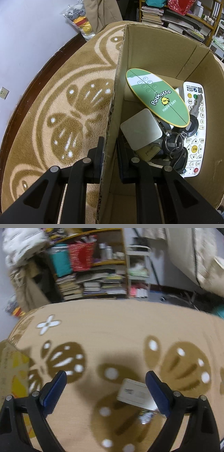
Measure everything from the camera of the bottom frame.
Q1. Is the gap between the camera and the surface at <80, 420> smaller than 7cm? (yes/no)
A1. No

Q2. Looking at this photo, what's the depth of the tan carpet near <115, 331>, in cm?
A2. About 28cm

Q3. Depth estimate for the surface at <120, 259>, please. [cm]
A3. About 72cm

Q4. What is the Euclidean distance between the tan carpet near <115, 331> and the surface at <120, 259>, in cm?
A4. About 80cm

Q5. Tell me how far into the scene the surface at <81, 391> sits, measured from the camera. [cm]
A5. About 20cm

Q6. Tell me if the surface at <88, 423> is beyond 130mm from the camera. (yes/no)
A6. Yes

